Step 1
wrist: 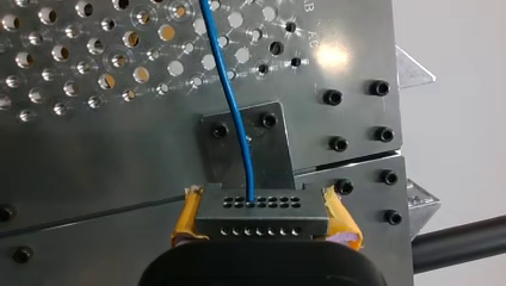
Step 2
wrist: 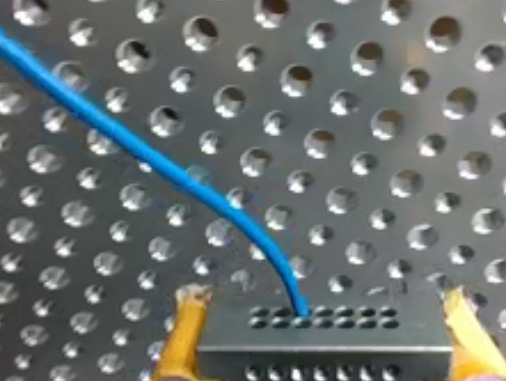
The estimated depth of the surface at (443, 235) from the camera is 209 millimetres.
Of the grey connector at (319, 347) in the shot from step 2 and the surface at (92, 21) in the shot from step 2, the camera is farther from the surface at (92, 21) in the shot from step 2.
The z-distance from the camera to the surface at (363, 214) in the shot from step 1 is 246 millimetres.
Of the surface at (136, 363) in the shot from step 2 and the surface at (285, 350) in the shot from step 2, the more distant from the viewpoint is the surface at (136, 363) in the shot from step 2.
